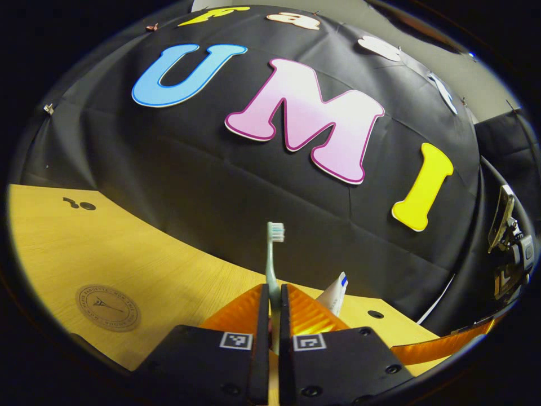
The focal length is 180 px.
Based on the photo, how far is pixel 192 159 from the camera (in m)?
0.396

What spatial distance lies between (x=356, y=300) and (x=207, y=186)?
568 mm

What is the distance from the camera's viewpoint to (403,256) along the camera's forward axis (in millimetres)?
440

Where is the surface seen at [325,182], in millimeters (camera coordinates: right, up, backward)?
(129, 55, -407)

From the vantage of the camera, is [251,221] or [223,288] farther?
[251,221]

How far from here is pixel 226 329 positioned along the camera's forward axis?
2.77 inches

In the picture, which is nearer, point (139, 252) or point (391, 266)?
point (139, 252)

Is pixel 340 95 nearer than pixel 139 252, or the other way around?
pixel 139 252

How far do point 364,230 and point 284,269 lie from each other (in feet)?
0.801

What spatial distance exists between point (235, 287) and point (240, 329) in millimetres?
308

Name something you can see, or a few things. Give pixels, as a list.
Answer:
- pale green toothbrush (271, 268)
- round brown coaster (107, 307)

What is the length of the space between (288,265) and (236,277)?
0.464 feet

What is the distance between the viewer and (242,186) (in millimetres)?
411

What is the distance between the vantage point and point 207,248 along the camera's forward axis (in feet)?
1.497

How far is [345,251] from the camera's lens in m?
0.435

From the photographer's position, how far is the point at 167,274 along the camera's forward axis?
0.277m

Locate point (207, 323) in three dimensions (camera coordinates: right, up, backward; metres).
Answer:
(-0.036, -0.075, -0.075)

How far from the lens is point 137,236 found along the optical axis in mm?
351
